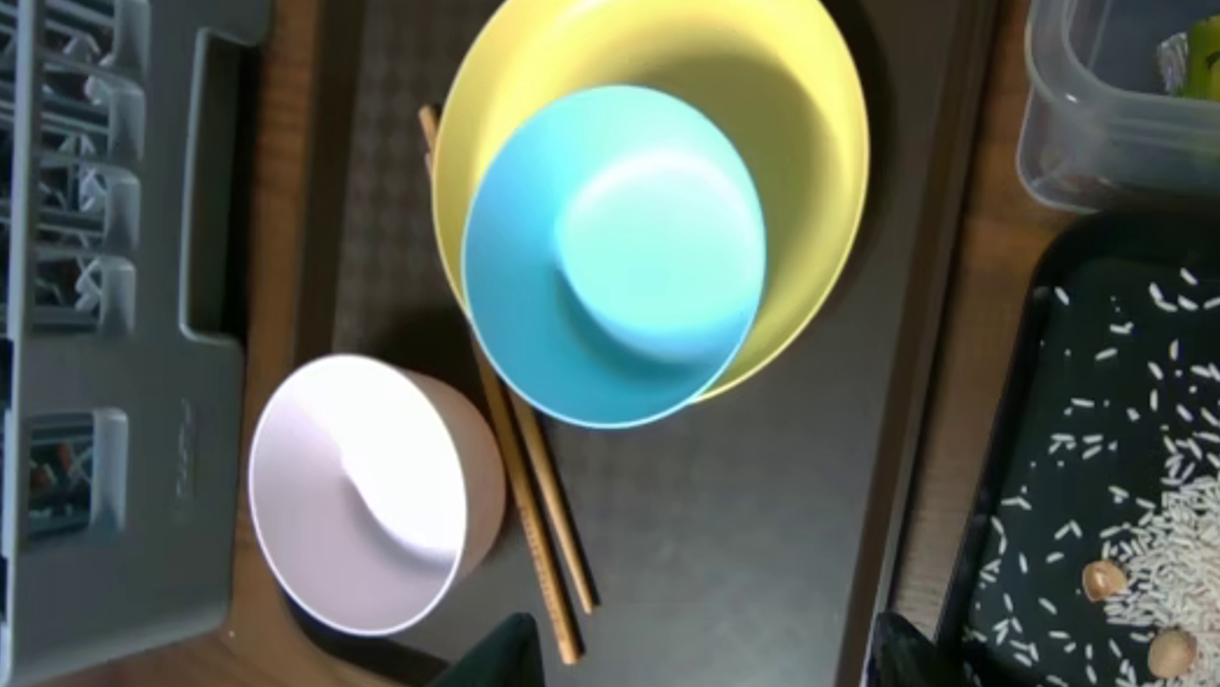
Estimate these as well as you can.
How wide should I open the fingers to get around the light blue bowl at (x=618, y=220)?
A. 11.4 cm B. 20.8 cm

A.

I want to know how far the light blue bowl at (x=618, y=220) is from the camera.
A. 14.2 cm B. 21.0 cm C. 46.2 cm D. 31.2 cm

D.

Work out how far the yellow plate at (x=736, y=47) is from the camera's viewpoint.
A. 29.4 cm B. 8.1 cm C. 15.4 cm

A.

